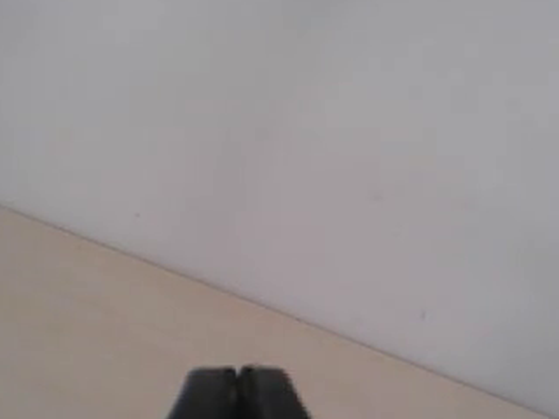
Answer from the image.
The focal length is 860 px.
Q1. Pixel (213,332) and pixel (385,414): distance?
(A) 7.5 cm (B) 13.6 cm
A1. (B) 13.6 cm

Q2. From the camera, how far is pixel (345,23)?
(A) 61.5 cm (B) 39.9 cm (C) 94.8 cm
A2. (A) 61.5 cm

Q3. Guess how far pixel (107,175) is from the lens.
(A) 42.6 cm (B) 66.8 cm
A3. (B) 66.8 cm

Q4. So how far away from us is pixel (385,414) in this picture?
(A) 35.8 cm (B) 20.7 cm (C) 61.9 cm
A4. (C) 61.9 cm

